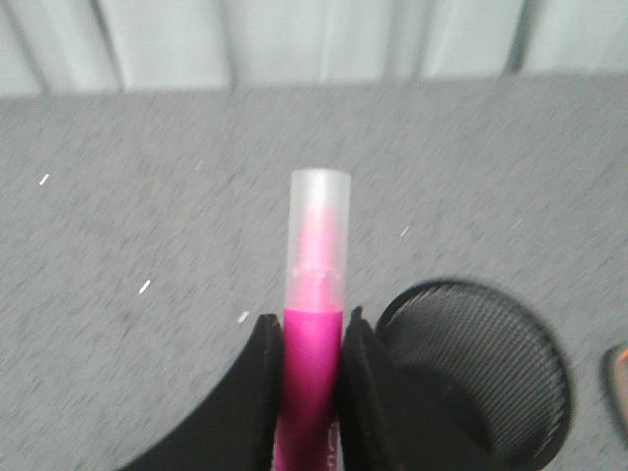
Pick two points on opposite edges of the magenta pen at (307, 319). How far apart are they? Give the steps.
Real span ≈ 1.3 cm
Edges: (283, 318), (341, 322)
Span in pixels = sqrt((341 - 283)^2 + (322 - 318)^2) = 58 px
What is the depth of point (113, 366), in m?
0.302
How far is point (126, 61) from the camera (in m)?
0.450
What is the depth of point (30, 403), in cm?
28.6
